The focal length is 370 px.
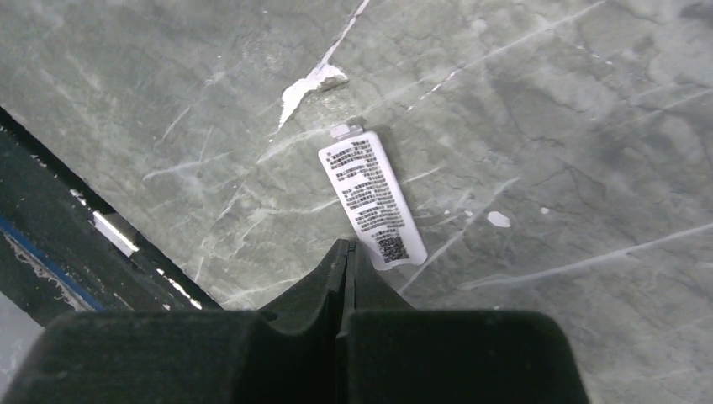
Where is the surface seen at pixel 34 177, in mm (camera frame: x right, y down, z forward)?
(-177, -12, 195)

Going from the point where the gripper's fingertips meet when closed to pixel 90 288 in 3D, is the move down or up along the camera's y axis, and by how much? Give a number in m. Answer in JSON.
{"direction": "down", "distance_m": 0.034}

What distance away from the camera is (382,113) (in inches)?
5.13

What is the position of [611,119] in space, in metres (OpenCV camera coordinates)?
(0.076, -0.025, 0.111)

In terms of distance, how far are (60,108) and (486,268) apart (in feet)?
0.685

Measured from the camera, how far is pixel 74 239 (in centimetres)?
20.4

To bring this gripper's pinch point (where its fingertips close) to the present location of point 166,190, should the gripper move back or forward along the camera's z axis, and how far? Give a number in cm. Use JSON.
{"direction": "forward", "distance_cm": 2.4}

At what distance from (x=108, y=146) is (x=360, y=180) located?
12.9 centimetres

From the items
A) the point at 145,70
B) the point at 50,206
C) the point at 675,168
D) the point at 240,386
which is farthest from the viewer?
the point at 50,206

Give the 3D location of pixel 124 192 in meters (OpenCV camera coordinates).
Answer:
(-0.120, -0.004, 0.182)

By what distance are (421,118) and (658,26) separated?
0.070 m

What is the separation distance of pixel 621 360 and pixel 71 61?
262mm

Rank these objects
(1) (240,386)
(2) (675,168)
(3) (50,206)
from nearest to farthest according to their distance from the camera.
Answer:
(1) (240,386) < (2) (675,168) < (3) (50,206)

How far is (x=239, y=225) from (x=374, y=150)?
0.077m

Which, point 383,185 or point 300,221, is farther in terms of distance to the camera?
point 300,221

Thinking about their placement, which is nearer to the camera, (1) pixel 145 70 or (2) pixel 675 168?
(2) pixel 675 168

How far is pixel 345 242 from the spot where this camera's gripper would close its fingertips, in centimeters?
1.3

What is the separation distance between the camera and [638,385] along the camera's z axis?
139mm

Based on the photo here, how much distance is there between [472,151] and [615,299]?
0.244ft

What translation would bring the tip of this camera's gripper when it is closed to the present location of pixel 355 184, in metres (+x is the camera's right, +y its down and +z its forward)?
(0.003, -0.025, -0.010)

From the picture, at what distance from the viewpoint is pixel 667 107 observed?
10.6 cm

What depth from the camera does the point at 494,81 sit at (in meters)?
0.116

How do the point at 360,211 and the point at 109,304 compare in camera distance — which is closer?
the point at 360,211

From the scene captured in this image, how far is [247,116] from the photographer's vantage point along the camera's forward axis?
14.6cm

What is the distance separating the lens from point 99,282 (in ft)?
0.697

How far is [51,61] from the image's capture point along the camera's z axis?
166mm

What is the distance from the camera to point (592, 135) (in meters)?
0.114
